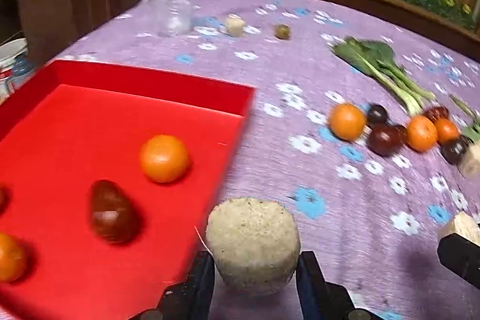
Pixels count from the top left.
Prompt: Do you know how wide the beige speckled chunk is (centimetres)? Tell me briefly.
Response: I'd say 3.5 cm.

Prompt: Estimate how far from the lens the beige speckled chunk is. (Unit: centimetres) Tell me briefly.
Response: Around 10.4 cm.

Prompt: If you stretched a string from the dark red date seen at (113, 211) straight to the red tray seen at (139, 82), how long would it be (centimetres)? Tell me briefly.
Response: Approximately 16.0 cm.

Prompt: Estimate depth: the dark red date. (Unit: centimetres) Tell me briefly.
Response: Around 15.8 cm.

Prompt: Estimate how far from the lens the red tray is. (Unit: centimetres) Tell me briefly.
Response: It's 26.6 cm away.

